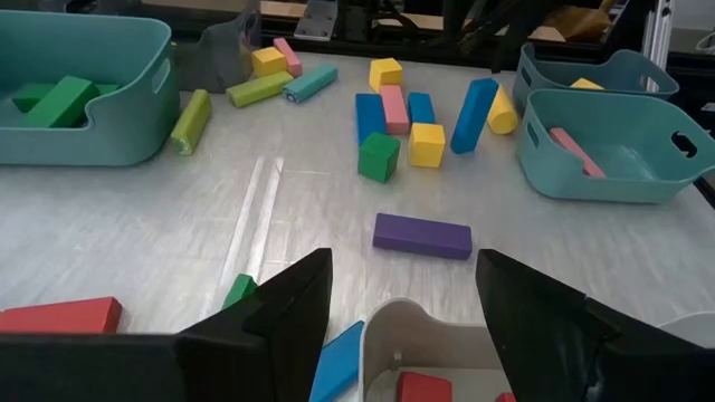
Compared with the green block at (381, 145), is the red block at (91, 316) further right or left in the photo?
left
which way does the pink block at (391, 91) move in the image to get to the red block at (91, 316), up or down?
down
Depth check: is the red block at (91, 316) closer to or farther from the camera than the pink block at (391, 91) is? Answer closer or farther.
closer
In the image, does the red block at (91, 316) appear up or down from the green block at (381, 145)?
down
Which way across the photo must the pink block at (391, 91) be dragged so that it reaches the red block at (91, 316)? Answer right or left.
left
